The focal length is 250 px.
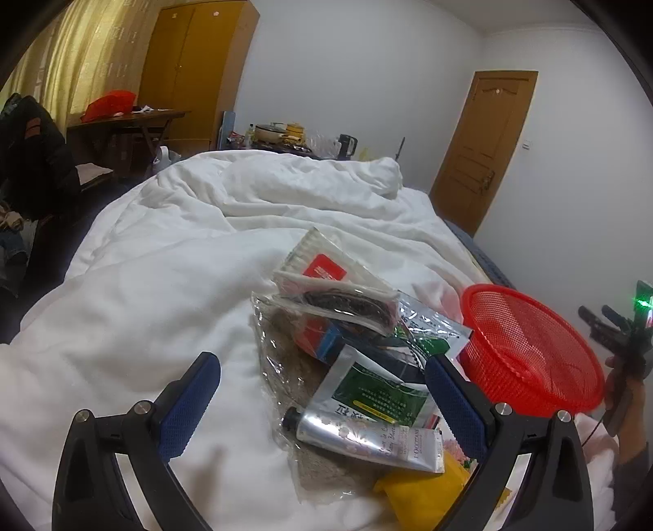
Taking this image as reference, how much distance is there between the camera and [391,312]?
175mm

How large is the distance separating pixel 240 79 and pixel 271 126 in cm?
72.1

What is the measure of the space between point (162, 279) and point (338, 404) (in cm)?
17.2

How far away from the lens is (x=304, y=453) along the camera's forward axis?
13.7 cm

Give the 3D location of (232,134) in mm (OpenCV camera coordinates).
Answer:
(-895, -1449, 2059)

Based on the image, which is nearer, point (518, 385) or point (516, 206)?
point (518, 385)

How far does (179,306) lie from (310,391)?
0.411 ft

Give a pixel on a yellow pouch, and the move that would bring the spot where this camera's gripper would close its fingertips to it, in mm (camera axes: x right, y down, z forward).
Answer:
(425, 486), offset (65, 95, -22)

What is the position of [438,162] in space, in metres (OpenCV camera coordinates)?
(1.300, -1.327, 2.370)

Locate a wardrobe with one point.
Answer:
(196, 74)

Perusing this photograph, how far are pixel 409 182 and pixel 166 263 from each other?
2.783 m

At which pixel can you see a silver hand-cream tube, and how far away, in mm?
[367, 439], 134 mm

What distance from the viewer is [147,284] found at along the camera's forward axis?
17.2cm

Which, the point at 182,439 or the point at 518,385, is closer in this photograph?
the point at 182,439

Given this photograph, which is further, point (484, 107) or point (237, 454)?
point (484, 107)

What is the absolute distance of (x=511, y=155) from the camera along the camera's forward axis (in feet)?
4.599

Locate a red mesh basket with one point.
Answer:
(531, 347)

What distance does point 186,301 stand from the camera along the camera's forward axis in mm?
186

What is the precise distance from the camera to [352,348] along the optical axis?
0.160 m

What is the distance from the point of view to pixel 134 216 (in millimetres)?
421

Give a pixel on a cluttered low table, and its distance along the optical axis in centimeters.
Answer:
[294,139], 188.0 centimeters

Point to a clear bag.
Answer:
[282,368]

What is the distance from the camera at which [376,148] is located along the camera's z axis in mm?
2259
